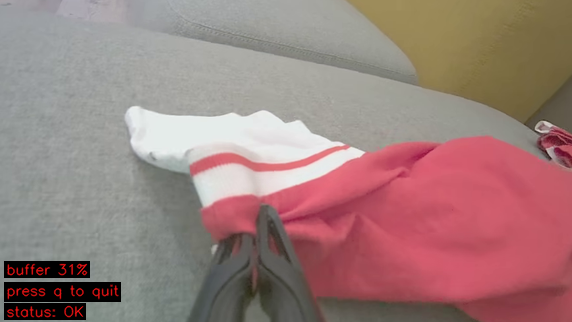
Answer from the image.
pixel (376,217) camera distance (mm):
149
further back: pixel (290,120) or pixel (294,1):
pixel (294,1)
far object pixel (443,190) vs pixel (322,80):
pixel (322,80)
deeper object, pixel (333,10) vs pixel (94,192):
pixel (333,10)
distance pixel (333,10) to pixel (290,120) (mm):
556
